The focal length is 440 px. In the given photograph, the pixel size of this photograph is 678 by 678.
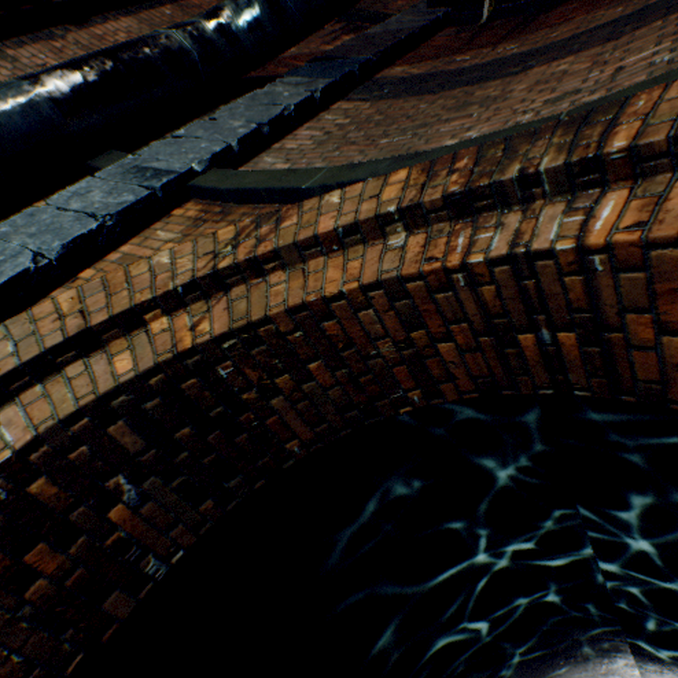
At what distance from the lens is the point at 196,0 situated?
250 inches

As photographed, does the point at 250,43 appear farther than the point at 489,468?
Yes

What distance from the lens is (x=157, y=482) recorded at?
6.69 feet

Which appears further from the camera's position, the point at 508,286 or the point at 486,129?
the point at 486,129

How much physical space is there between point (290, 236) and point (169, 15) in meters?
5.83

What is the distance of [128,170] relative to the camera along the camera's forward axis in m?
3.27

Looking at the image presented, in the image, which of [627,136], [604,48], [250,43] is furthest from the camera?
[250,43]

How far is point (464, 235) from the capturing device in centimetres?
164

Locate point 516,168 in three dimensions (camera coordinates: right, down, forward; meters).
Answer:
(0.66, -0.63, 1.55)

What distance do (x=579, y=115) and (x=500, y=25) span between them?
16.3 feet

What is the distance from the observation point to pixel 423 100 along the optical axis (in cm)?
368

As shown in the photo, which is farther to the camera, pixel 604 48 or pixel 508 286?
pixel 604 48

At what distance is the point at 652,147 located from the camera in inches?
47.6

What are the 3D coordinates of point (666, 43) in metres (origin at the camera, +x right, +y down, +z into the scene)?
(1.77, -1.60, 2.20)

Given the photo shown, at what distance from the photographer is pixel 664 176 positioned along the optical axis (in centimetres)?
123

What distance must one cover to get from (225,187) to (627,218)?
8.13 ft

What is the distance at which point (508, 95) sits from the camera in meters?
2.92

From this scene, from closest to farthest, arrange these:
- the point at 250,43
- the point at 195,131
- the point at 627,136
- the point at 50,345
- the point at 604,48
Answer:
the point at 627,136 → the point at 50,345 → the point at 604,48 → the point at 195,131 → the point at 250,43

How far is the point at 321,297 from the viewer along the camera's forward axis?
1.82 m

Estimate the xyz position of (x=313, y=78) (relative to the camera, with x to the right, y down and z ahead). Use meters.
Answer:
(-0.23, -2.55, 4.32)

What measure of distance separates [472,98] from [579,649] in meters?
6.02

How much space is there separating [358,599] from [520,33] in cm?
584

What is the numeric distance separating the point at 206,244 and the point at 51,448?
3.58 ft
